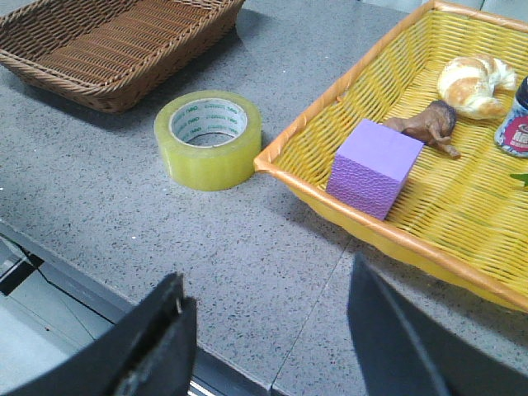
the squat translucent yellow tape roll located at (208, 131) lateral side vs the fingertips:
left
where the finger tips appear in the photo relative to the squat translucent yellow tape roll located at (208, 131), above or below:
below
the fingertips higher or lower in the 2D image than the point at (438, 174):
lower
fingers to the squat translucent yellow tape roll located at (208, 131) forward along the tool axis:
15 in
